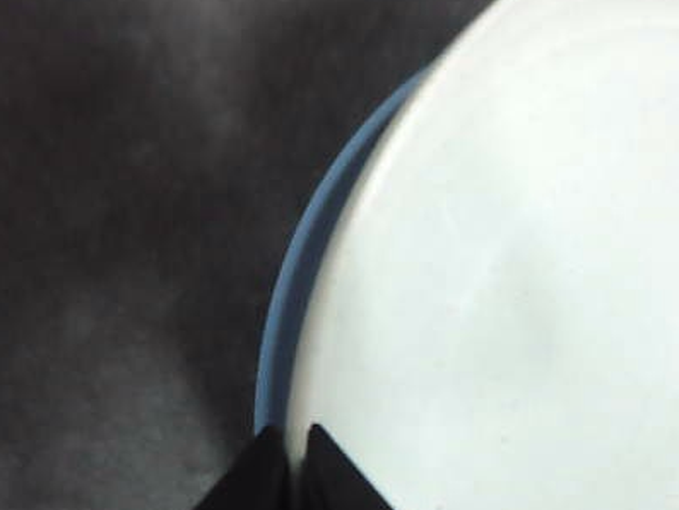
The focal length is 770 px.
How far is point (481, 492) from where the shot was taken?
14.8cm

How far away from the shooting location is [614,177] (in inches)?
6.40

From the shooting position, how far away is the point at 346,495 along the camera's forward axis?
9.7 centimetres

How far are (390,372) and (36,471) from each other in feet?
0.28

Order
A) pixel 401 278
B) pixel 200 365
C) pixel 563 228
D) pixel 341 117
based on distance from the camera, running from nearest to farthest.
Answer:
pixel 401 278, pixel 563 228, pixel 200 365, pixel 341 117

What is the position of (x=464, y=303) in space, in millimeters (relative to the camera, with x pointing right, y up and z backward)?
(23, -9, -144)

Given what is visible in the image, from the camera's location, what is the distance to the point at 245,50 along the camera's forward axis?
0.19 metres

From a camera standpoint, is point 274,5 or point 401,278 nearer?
point 401,278

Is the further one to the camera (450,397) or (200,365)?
(200,365)

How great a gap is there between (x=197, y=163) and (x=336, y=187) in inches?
2.20

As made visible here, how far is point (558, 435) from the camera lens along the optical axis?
15.8 cm

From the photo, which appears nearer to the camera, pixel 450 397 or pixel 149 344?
pixel 450 397

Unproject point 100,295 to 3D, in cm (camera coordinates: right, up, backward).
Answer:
(-5.5, -0.9, -17.4)

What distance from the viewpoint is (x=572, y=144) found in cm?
15.4

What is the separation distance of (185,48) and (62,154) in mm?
40

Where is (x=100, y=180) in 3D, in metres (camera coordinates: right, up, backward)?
(-0.056, 0.017, -0.178)

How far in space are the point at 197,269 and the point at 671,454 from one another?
0.12 metres

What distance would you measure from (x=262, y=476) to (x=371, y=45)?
0.441 ft

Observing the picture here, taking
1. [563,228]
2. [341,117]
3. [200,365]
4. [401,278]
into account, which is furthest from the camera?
[341,117]

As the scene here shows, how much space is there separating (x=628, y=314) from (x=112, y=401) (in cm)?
11.4

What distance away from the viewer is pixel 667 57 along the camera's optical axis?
0.534ft

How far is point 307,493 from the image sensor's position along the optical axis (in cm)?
10.4

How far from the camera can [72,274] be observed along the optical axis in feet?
0.57
